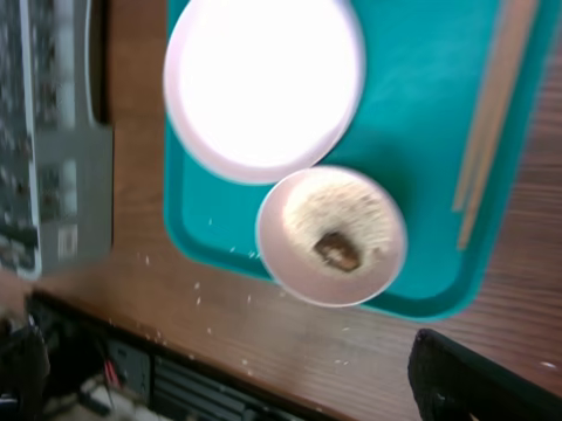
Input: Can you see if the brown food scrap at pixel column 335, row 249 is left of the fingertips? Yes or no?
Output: no
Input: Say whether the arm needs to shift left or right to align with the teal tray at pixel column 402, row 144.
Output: right
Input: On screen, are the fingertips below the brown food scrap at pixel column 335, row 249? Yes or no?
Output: yes
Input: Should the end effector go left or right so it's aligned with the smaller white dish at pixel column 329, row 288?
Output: right
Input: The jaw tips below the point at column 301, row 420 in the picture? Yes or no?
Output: no
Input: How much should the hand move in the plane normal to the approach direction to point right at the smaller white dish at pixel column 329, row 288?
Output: right: 9.2 cm, then down: 13.7 cm
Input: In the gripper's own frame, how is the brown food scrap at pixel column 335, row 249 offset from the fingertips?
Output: right: 9.4 cm, then down: 9.9 cm, then forward: 21.5 cm
